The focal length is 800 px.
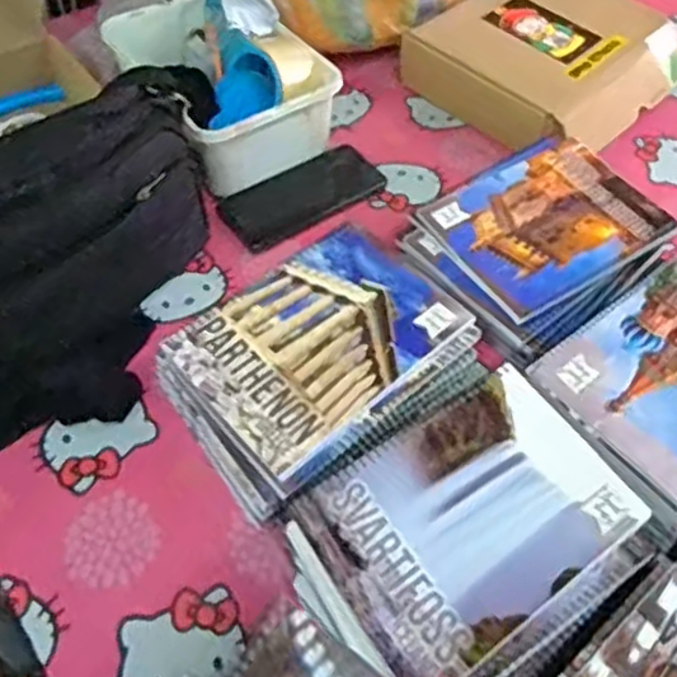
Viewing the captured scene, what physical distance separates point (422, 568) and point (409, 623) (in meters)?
0.033

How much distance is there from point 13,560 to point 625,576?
1.374 feet

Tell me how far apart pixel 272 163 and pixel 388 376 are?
0.961 ft

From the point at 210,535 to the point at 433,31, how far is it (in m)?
0.569

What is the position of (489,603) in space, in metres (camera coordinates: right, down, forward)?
(0.097, 0.159, 0.522)

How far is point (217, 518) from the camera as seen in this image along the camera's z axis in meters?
0.626

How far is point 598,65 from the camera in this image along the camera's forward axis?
0.830 m

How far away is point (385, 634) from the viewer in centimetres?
51.7

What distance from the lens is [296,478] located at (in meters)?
0.577

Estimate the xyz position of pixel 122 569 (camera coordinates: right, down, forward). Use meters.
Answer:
(-0.145, 0.153, 0.612)

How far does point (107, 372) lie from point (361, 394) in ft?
0.723

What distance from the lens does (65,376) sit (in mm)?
671

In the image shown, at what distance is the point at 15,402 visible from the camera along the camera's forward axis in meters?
0.655

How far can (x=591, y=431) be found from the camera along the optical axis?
0.588 meters

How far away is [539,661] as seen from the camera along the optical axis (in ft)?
1.709

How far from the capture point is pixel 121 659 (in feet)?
1.894

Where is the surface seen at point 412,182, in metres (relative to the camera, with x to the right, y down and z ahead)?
(0.080, -0.167, 0.826)

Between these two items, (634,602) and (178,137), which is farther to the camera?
(178,137)

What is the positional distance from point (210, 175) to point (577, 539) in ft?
1.485
